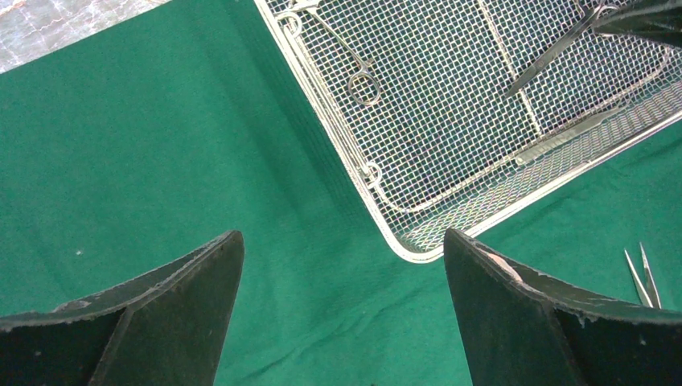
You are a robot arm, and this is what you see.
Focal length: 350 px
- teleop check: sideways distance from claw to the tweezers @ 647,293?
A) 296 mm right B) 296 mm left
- A
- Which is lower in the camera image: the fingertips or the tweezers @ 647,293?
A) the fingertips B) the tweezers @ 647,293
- B
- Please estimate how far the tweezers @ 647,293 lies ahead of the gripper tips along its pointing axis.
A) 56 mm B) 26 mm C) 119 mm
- A
